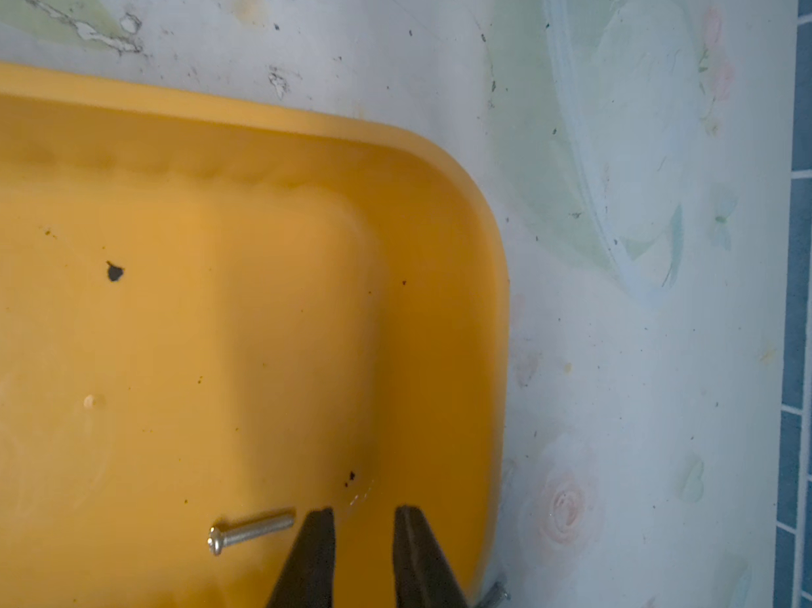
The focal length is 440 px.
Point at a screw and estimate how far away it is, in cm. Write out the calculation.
Position in the image: (253, 532)
Edge pixels: (208, 543), (291, 511)
Size in pixels = √((291 - 208)² + (543 - 511)²) = 89 px
Actual size ≈ 3.4 cm
Distance from the camera = focal length · actual size / size in pixels = 440 · 3.4 / 89 = 16.8 cm
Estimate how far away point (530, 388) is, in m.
0.257
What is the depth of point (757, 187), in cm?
36.2
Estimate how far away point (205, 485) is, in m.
0.171
